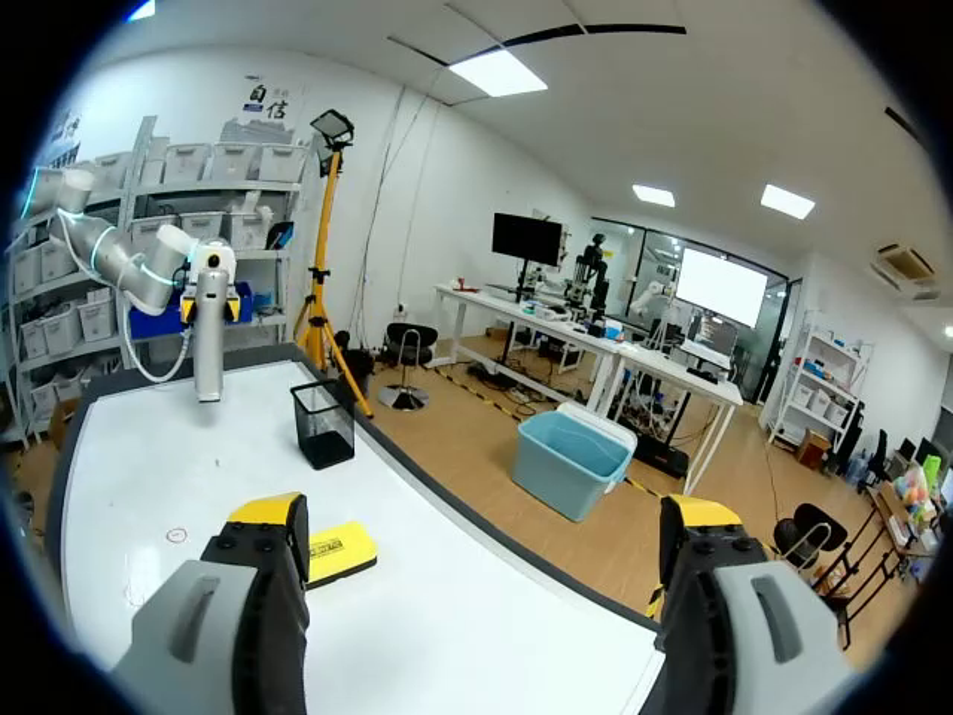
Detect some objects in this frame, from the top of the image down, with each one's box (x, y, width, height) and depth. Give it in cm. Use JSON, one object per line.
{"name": "yellow tripod", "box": [293, 144, 81, 273], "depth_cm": 181.0}
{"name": "black monitor", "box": [491, 213, 70, 54], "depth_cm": 233.6}
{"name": "white projection screen", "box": [676, 247, 91, 81], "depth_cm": 145.3}
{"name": "black stool", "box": [378, 323, 60, 88], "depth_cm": 188.5}
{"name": "white table", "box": [600, 343, 143, 152], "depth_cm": 129.1}
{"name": "black mesh pen holder", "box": [290, 380, 64, 89], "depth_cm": 35.8}
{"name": "light blue plastic bin", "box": [512, 411, 121, 110], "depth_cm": 132.2}
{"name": "yellow whiteboard eraser", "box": [307, 521, 70, 67], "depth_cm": 25.0}

